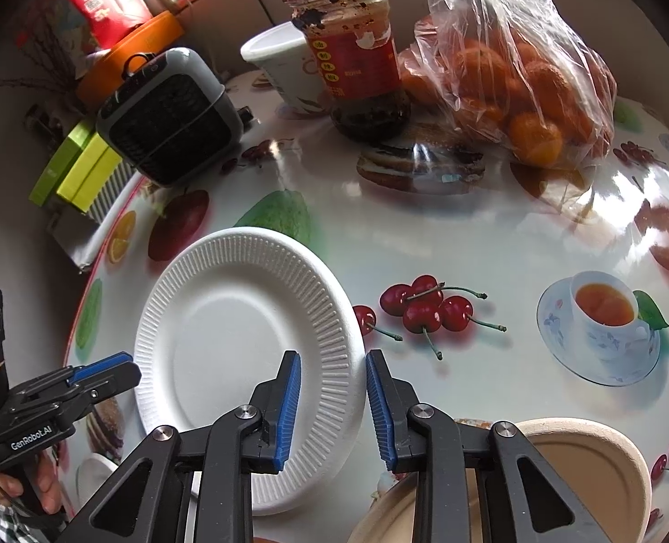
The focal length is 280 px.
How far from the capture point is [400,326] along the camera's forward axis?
13.8cm

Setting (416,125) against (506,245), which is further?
(416,125)

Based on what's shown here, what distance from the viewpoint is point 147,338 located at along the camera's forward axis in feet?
0.556

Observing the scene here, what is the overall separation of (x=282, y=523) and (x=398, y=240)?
18.0 cm

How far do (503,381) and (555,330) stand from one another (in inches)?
1.63

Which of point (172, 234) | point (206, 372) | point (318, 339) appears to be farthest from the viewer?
point (172, 234)

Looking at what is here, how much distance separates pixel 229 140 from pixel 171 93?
82 millimetres

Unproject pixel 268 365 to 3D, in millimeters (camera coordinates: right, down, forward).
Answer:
(-36, 51, 142)

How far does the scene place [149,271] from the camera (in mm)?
222

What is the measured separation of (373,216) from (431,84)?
0.396 ft

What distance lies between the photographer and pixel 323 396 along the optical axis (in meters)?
0.122

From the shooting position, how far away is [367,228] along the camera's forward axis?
6.65 inches

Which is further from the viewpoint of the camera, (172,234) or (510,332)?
(172,234)

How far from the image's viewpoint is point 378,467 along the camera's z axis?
4.31 inches

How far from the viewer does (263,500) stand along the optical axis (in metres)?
0.105

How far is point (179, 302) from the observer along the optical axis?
17.4 cm

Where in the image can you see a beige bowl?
(570, 472)

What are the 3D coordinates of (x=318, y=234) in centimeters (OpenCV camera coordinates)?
(-1.0, -2.3, 17.7)
